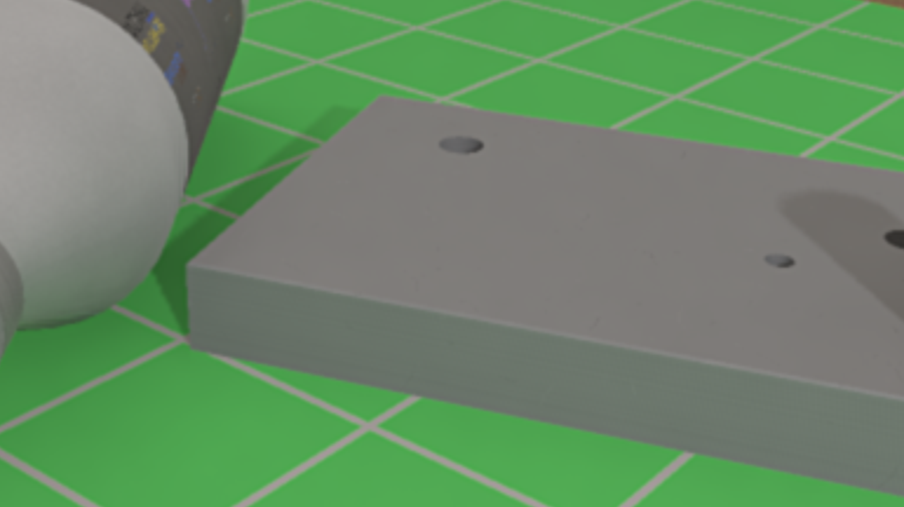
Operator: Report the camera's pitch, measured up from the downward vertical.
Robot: ~64 deg.
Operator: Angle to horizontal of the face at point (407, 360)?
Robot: ~90 deg.
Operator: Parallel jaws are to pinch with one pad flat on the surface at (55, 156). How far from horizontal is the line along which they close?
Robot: ~36 deg.
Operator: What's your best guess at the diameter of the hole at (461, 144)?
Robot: ~11 millimetres.
